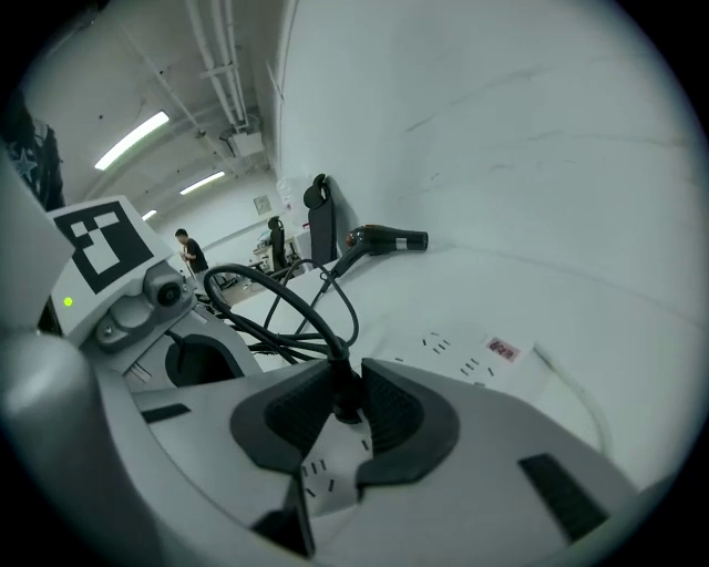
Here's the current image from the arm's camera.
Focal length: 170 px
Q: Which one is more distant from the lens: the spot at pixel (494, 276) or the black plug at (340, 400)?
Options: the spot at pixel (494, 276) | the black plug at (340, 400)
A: the spot at pixel (494, 276)
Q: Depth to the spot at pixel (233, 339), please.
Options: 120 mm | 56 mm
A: 120 mm
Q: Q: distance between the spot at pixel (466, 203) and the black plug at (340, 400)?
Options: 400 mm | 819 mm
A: 400 mm
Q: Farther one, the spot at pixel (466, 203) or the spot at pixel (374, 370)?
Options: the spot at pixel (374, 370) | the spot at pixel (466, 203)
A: the spot at pixel (466, 203)
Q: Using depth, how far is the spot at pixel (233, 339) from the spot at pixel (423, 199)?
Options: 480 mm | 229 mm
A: 480 mm
